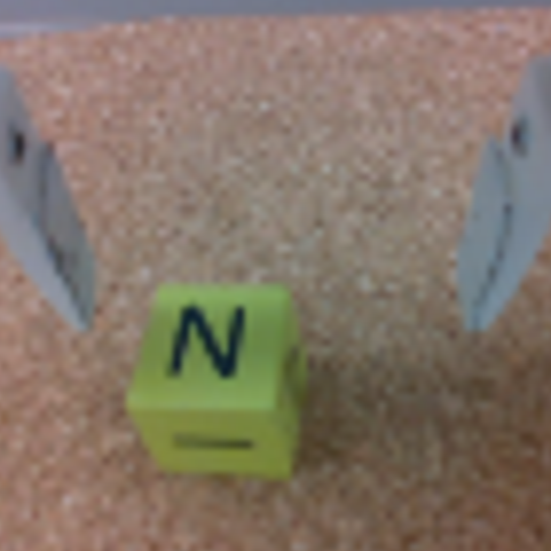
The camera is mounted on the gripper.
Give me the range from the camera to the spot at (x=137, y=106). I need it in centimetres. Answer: 30.8cm
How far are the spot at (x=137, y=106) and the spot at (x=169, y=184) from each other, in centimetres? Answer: 4.5cm
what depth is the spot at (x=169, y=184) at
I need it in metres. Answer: 0.280m
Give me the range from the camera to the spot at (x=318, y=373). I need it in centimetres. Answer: 22.5cm
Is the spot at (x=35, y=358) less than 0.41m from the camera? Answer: yes
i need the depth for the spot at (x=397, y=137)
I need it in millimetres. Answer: 277mm
